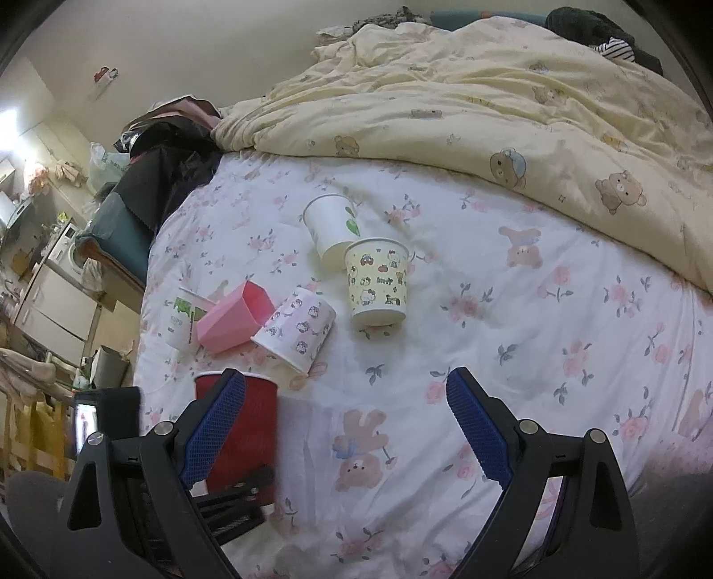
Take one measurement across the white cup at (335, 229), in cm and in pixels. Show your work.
Actual span ≈ 5.7 cm
Edges: (313, 240), (356, 221)
Apparent span = √((356 − 313)² + (240 − 221)²) = 47 px
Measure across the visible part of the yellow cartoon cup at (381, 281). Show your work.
Actual span ≈ 5.6 cm
Edges: (348, 281), (406, 281)
Apparent span = 406 − 348 = 58 px
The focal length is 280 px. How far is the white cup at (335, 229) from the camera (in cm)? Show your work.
Depth = focal length × actual span ÷ apparent span = 280 × 5.7 ÷ 47 = 34.0 cm
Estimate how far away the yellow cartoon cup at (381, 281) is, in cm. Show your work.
Depth = focal length × actual span ÷ apparent span = 280 × 5.6 ÷ 58 = 27.0 cm
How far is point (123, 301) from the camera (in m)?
0.82
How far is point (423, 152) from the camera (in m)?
0.35
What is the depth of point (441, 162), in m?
0.34
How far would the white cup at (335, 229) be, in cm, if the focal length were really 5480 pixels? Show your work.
Depth = focal length × actual span ÷ apparent span = 5480 × 5.7 ÷ 47 = 664.6 cm
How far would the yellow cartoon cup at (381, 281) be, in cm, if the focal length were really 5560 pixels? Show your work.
Depth = focal length × actual span ÷ apparent span = 5560 × 5.6 ÷ 58 = 536.8 cm
